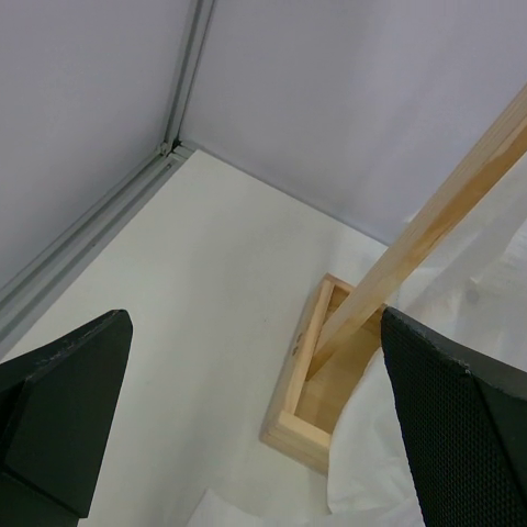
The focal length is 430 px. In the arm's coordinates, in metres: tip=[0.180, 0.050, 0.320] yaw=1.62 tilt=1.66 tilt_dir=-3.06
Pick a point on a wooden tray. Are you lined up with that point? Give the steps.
Wooden tray: pixel (310, 412)
Going straight down, the gripper lands: below the image
Gap right in the image ~ 0.176 m
Gap up in the image ~ 0.134 m
Image right, in the arm's axes = (cos(yaw), sin(yaw)) = (cos(1.62), sin(1.62)) = (-0.049, 0.999)
Image up, in the arm's axes = (-sin(yaw), cos(yaw)) = (-0.999, -0.049)
Move = gap right * image right + gap up * image up = 0.176 * (-0.049, 0.999) + 0.134 * (-0.999, -0.049) = (-0.142, 0.169) m
Goal = tip + move = (0.180, 0.050) + (-0.142, 0.169) = (0.038, 0.219) m
Length of the move = sqrt((-0.142)**2 + 0.169**2) = 0.221 m
Lined up (within 0.02 m)? 0.221 >= 0.02, so no
